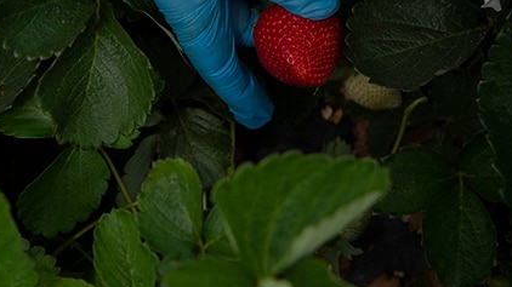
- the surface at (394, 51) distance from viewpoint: 74 centimetres
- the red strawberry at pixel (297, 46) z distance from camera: 74 centimetres
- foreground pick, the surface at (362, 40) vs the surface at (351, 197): the surface at (351, 197)
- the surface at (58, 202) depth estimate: 76 centimetres
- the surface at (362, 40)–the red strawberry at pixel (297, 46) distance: 4 centimetres
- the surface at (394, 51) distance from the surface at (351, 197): 17 centimetres
